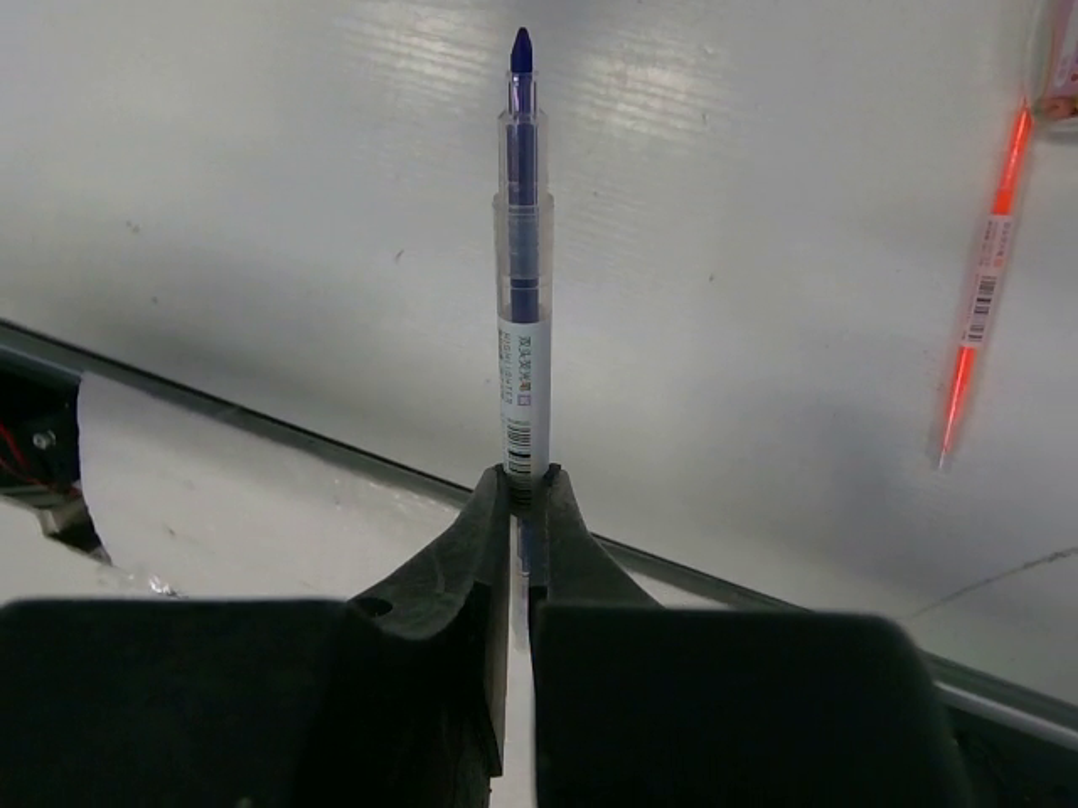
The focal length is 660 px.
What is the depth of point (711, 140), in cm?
25.7
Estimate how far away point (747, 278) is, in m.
0.270
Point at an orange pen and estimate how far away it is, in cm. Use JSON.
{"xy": [994, 253], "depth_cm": 24.0}
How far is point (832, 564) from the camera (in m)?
0.299
